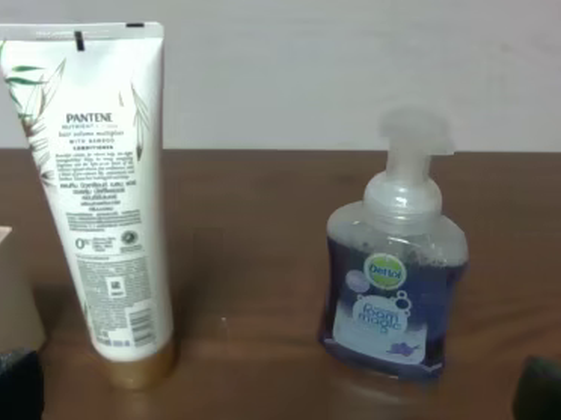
Prompt: Where along the depth axis is pixel (x=362, y=398), counting from the camera?
Response: Looks like 298 millimeters.

Prompt: Where in the image do you see a tube, and how far from the camera (in mm)?
Response: (x=101, y=200), 241 millimeters

Prompt: Find a bottle and give the pixel.
Response: (x=395, y=282)

